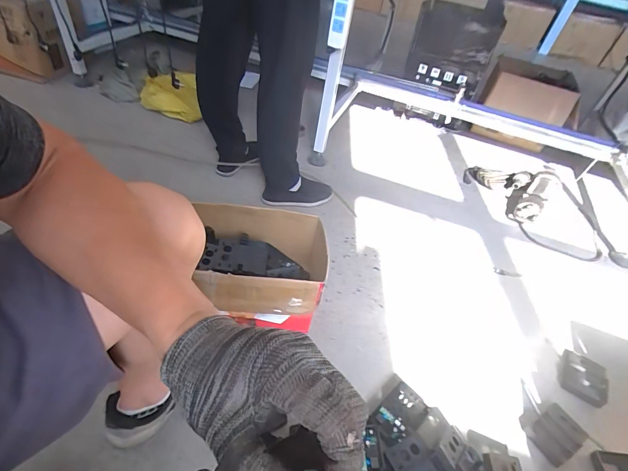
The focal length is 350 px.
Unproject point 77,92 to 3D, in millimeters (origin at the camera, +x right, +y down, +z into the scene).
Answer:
(-1059, -638, 1575)

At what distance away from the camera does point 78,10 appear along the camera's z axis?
153.2cm

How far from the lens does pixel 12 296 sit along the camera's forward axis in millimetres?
341

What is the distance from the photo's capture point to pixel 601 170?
1408 mm

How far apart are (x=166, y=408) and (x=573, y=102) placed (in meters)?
1.696

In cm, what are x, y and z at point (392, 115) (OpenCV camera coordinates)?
(37.1, -57.0, 169.8)

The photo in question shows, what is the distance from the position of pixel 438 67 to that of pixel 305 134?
1.976ft

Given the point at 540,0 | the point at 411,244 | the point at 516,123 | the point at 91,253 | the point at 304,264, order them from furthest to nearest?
the point at 540,0, the point at 516,123, the point at 411,244, the point at 304,264, the point at 91,253

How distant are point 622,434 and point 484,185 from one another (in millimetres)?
883

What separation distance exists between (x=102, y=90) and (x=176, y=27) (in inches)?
17.69

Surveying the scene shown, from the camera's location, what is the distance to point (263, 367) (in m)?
0.194

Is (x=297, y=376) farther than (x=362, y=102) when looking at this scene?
No

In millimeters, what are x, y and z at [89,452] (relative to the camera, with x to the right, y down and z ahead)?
(-411, 397, 624)

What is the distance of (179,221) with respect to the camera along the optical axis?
397mm

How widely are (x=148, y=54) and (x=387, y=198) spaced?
1.130 meters

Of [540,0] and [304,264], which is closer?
[304,264]

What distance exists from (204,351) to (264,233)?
74.3 centimetres

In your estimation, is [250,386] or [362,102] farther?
[362,102]

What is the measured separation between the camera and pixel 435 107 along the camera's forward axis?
60.05 inches

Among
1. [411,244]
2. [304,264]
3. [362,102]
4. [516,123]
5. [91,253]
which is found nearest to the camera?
[91,253]

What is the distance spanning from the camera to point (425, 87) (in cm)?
155.2

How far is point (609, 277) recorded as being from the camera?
1139 mm

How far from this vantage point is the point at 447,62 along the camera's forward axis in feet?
4.751
